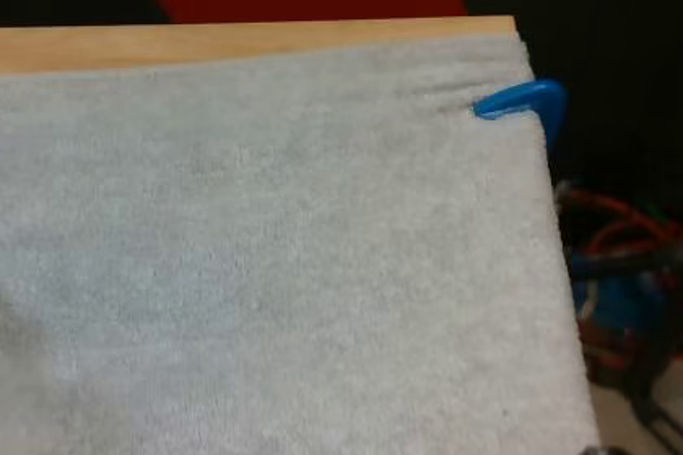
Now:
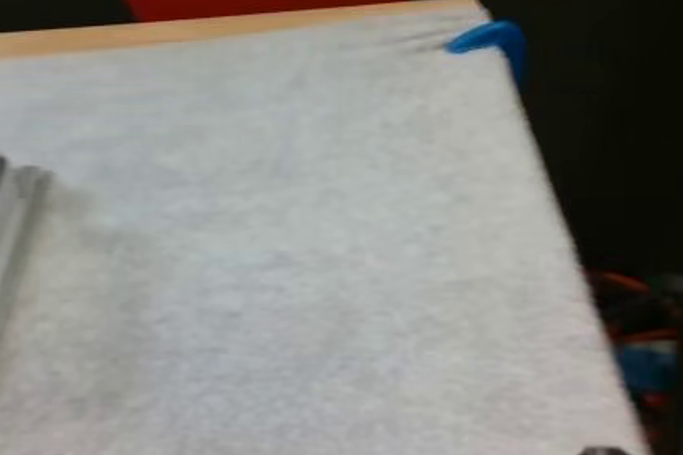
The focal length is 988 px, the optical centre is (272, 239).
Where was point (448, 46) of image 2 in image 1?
[475, 108]
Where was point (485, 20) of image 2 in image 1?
[522, 69]
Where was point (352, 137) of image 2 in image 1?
[355, 252]
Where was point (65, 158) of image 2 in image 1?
[13, 258]
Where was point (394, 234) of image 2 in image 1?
[400, 422]
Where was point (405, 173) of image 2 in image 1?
[416, 319]
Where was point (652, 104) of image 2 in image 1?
[681, 39]
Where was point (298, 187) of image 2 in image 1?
[290, 332]
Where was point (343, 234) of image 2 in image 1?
[341, 416]
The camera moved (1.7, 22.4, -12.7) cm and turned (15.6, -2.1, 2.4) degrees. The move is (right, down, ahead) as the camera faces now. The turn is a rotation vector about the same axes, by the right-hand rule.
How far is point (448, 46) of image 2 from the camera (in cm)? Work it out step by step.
In image 1: (475, 108)
Lens distortion: small
Without the rotation = (475, 108) rotated by (-15.6, 2.1, -2.4) degrees = (513, 369)
Shift in y = 369 - 46 = 323 px
Pixels from centre = 369 - 239 = 130 px
Depth = (focal length × move down - pixels from centre × move ahead) / shift = (988 × 22.4 - 130 × (-12.7)) / 323 = (22131.2 - (-1651)) / 323 = 23782.2 / 323 = 73.6 cm
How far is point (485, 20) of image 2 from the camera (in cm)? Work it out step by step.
In image 1: (522, 69)
Lens distortion: small
Without the rotation = (522, 69) rotated by (-15.6, 2.1, -2.4) degrees = (556, 329)
Shift in y = 329 - 20 = 309 px
Pixels from centre = 329 - 239 = 90 px
Depth = (focal length × move down - pixels from centre × move ahead) / shift = (988 × 22.4 - 90 × (-12.7)) / 309 = (22131.2 - (-1143)) / 309 = 23274.2 / 309 = 75.3 cm
